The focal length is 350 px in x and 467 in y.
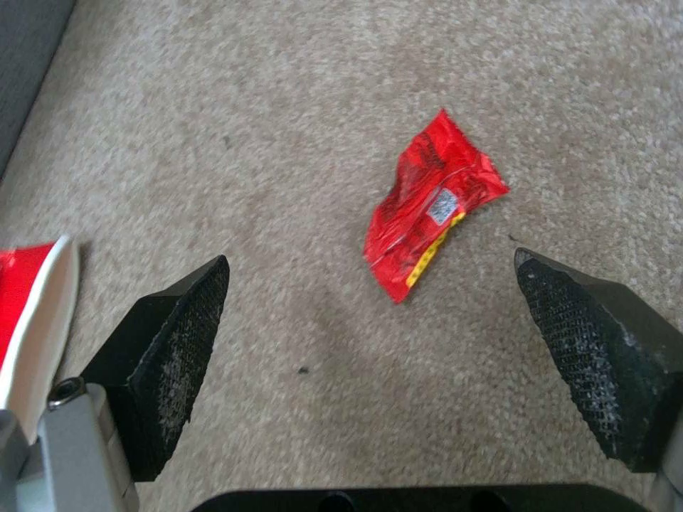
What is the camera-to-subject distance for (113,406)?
7.2 cm

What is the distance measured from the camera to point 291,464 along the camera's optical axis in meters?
0.170

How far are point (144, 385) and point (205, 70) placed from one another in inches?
9.42

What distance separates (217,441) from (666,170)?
0.242m

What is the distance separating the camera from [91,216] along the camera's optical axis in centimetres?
25.7

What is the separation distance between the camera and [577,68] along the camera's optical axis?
7.34 inches

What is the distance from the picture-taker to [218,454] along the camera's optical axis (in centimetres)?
18.1

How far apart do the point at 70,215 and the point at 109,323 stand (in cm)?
8.8

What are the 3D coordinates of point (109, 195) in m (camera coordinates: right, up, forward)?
(-0.173, 0.034, 0.258)

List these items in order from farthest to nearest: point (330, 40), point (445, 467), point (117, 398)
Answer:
point (330, 40) → point (445, 467) → point (117, 398)

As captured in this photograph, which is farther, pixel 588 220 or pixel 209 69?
pixel 209 69

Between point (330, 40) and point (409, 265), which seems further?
point (330, 40)

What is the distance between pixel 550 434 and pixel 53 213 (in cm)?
34.6

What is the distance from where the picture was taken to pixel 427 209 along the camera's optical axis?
172 millimetres

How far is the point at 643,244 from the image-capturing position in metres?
0.156

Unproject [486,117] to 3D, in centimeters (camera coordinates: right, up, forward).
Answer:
(7.9, 5.7, 19.3)

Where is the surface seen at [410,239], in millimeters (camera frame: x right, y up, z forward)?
(33, 6, 171)

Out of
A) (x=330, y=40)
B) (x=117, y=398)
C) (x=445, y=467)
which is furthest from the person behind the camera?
(x=330, y=40)

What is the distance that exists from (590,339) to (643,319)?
0.037 feet

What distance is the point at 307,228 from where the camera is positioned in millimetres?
204

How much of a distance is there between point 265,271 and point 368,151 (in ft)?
0.264

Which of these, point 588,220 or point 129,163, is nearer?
point 588,220

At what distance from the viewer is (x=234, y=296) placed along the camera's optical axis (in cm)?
20.4
